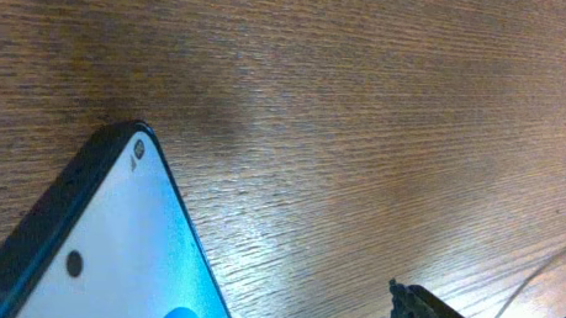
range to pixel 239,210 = 4.5 inches
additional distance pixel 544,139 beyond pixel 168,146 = 4.1 inches
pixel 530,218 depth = 8.7 inches
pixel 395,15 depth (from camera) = 4.8 inches
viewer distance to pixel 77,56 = 3.2 inches
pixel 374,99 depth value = 5.1 inches
